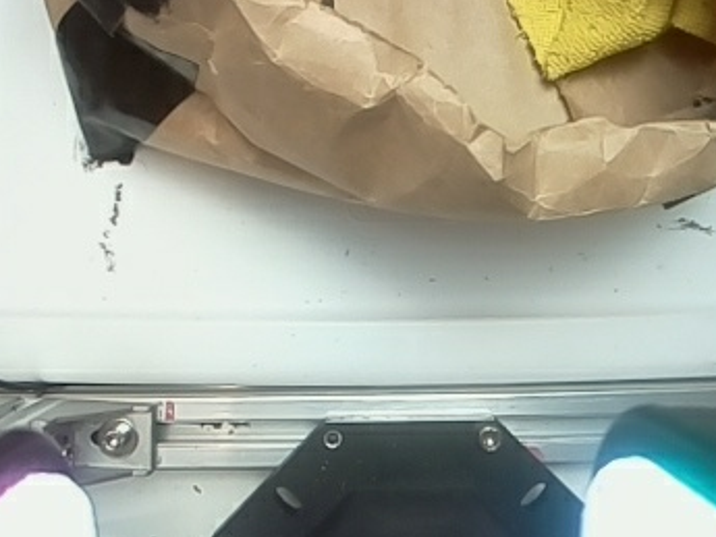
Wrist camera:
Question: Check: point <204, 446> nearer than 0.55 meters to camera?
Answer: yep

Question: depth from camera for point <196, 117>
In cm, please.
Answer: approximately 22.1 centimeters

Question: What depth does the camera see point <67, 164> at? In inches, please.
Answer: approximately 10.9 inches

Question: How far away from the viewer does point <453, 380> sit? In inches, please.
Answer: approximately 11.3 inches

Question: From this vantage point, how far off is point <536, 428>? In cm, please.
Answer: approximately 28.9 centimeters

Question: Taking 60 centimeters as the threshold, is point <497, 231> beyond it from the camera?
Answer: nope

